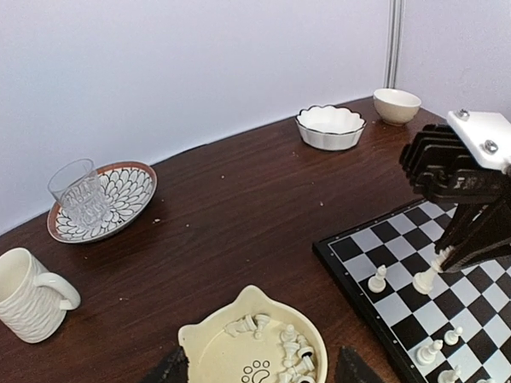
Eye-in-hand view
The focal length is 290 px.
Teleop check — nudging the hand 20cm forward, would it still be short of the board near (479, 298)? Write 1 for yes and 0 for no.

0

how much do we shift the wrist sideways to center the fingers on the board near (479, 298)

About 25.3cm to the right, I think.

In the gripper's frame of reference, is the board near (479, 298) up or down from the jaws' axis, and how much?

Go 10.9cm down.

